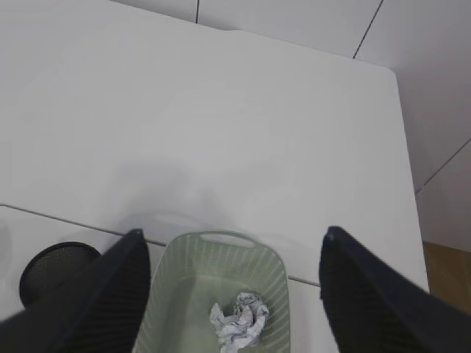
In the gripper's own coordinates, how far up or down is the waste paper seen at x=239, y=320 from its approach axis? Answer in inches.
10 down

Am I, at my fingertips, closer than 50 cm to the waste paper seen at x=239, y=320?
Yes.

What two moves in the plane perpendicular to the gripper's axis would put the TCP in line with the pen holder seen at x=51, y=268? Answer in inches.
8 left and 8 down

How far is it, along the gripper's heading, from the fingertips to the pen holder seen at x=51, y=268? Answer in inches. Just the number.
9

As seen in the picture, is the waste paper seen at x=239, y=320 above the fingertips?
No.

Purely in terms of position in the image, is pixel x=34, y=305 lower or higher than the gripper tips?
Lower.

